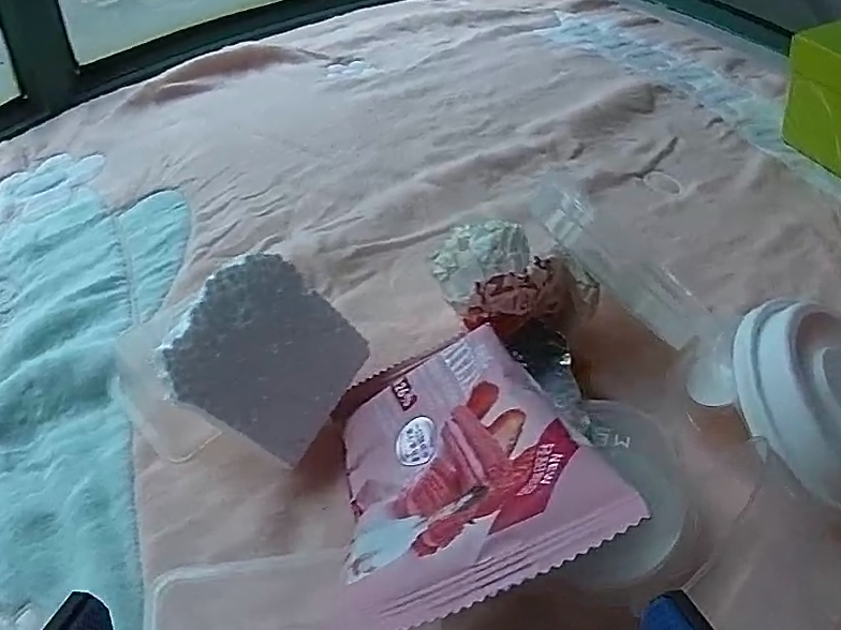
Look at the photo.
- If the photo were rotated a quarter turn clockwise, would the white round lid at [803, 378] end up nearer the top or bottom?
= bottom
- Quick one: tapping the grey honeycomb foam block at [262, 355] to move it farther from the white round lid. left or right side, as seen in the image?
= right
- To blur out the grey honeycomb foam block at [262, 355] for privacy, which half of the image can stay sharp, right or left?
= right
